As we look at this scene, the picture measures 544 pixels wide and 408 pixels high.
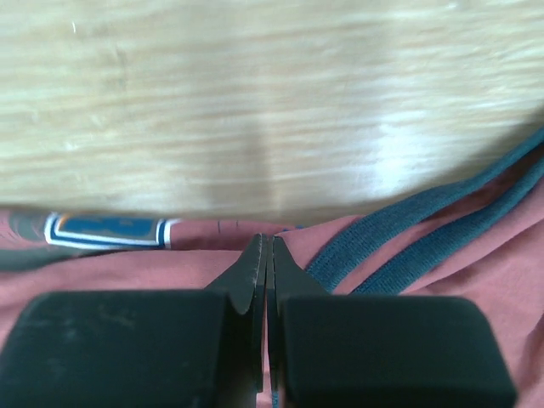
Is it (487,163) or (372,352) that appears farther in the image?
(487,163)

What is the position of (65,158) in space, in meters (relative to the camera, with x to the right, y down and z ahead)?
(-0.107, -0.023, 0.170)

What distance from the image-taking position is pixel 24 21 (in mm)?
154

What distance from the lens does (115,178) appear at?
0.171m

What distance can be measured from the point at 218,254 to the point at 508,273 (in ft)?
0.480

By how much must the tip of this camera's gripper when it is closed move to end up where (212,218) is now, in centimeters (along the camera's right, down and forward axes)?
(-2.9, -1.0, 2.5)

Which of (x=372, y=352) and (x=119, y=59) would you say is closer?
(x=372, y=352)

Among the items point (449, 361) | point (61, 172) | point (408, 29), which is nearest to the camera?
point (449, 361)

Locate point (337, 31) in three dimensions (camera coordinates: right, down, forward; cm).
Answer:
(2.9, -7.7, 14.9)

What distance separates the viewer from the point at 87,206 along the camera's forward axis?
0.577 ft

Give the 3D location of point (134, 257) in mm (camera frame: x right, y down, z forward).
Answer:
(-71, 28, 169)

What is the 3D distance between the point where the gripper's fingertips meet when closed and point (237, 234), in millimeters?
26

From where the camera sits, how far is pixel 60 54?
6.18 inches

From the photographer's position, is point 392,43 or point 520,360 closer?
point 392,43

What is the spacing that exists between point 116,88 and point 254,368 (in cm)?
14.6

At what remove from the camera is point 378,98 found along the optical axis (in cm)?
15.5

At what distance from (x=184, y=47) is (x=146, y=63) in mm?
20

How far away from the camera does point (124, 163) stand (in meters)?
0.169

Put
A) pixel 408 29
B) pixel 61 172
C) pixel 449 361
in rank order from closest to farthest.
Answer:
1. pixel 449 361
2. pixel 408 29
3. pixel 61 172

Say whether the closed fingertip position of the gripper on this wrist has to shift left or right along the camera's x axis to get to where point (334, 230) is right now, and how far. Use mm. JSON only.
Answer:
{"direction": "right", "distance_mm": 33}

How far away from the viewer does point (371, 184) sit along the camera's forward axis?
6.51 inches

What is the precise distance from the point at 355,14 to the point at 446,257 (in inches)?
4.78

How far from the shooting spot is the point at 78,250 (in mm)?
174

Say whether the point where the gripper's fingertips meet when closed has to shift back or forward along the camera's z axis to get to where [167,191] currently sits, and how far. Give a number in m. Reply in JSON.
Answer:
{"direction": "forward", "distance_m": 0.022}

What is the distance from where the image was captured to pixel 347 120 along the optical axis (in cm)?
15.8

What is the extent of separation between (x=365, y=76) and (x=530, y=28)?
0.073 metres

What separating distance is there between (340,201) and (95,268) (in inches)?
5.16
